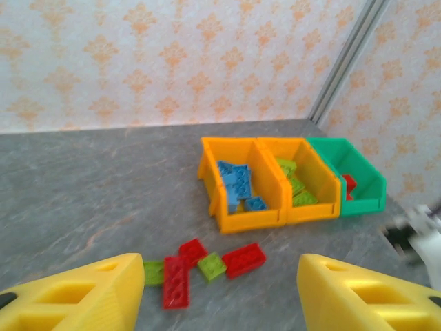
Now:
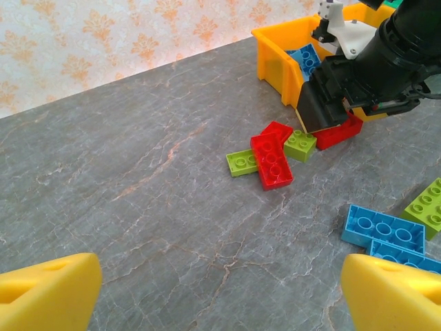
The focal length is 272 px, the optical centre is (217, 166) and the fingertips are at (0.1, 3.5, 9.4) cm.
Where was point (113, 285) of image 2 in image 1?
out of view
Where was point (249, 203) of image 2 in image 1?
[145, 320]
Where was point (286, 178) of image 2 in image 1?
[183, 304]
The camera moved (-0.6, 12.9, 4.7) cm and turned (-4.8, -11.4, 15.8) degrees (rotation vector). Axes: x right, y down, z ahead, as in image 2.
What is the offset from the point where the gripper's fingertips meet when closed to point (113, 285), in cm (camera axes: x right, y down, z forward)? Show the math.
Same point in image 1: out of view, so can't triangulate
Estimated depth ≈ 26.4 cm
Right of the camera ≈ -10.2 cm
Down from the camera ≈ 11.7 cm
Offset = (right, down, depth) - fingertips = (-10.2, 11.7, 26.4) - (0.1, 3.5, 9.4) = (-10.3, 8.2, 17.0) cm
Between the fingers? no
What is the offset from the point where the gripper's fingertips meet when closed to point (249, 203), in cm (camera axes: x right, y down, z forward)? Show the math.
Same point in image 1: (145, 320)
Lens distortion: small
Without the rotation = (145, 320) rotated by (4.8, 11.4, -15.8) degrees = (240, 295)
Shift in y = 295 - 203 = 92 px
Pixels from centre = 295 - 166 = 129 px
Depth = (focal length · move down - pixels from centre · move ahead) / shift = (272 · 12.9 - 129 · 4.7) / 92 = (3508.8 - 606.3) / 92 = 2902.5 / 92 = 31.5 cm
Right of the camera = (x - centre x) · depth / focal length = (249 - 217) · 31.5 / 272 = 3.7 cm
Down from the camera = (y - centre y) · depth / focal length = (203 - 166) · 31.5 / 272 = 4.3 cm
Offset = (right, down, depth) - fingertips = (3.7, 4.3, 31.5) - (0.1, 3.5, 9.4) = (3.6, 0.8, 22.1) cm
Between the fingers? no
